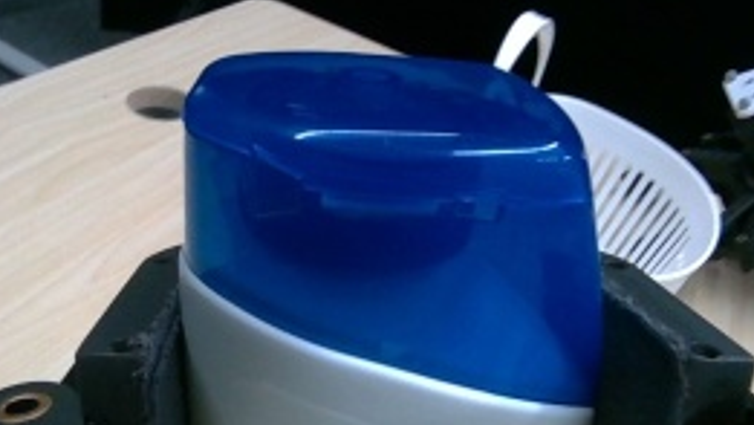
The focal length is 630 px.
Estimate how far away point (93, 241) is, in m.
0.341
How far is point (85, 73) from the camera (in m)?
0.464
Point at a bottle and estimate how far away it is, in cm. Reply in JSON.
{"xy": [391, 305], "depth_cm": 6.8}
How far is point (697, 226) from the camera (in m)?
0.332
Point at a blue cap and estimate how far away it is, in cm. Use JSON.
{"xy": [391, 212], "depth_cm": 6.5}
